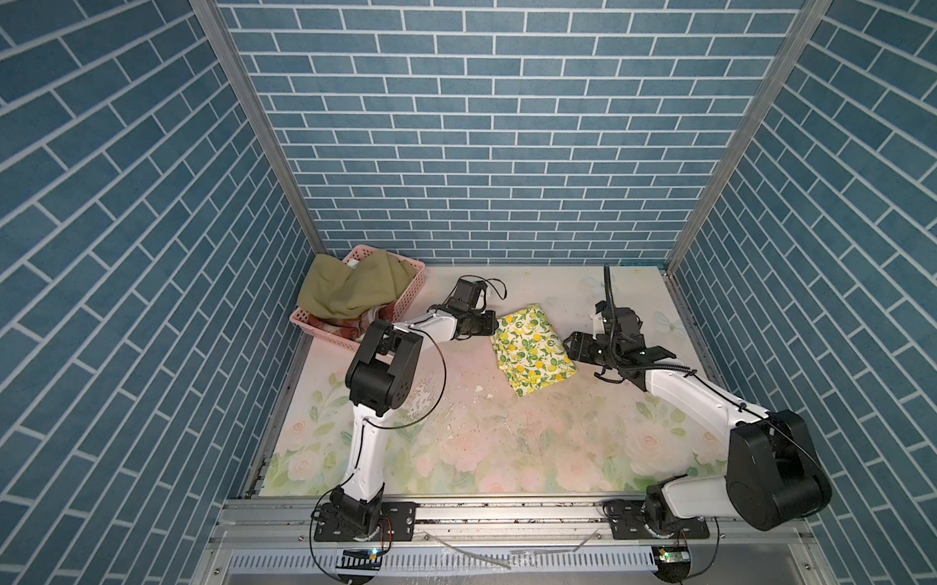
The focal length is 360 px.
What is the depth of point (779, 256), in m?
0.815
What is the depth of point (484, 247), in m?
1.229
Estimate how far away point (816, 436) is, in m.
0.723
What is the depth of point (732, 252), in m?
0.978
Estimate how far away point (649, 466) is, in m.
0.832
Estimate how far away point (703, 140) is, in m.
0.943
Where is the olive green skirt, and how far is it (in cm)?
(329, 287), 108.8 cm
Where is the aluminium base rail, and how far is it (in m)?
(520, 540), 0.735 m
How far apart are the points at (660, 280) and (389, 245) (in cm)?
92.5
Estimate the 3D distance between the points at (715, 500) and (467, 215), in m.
0.909
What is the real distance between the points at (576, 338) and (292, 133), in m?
0.878
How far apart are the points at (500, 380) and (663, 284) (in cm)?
67.0
